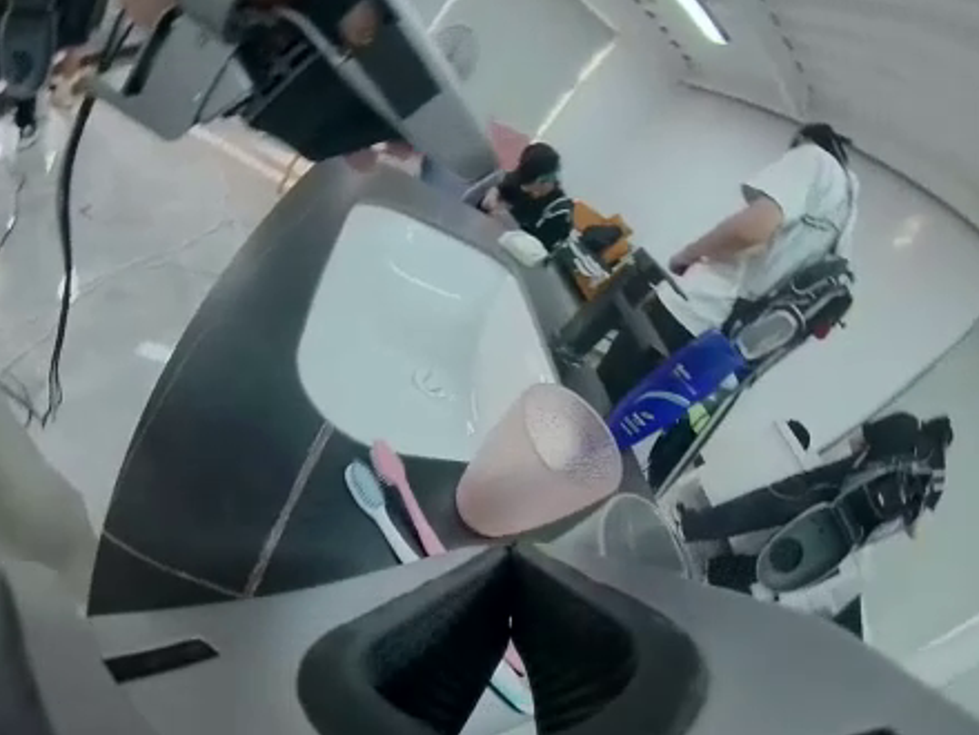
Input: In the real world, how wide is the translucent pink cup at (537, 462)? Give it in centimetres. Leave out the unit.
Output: 6.8
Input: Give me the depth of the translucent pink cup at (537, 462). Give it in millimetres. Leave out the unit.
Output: 174
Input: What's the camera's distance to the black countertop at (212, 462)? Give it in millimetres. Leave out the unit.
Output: 146
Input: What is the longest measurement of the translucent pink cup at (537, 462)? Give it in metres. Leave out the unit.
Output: 0.113
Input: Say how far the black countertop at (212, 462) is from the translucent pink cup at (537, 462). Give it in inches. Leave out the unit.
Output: 7.2
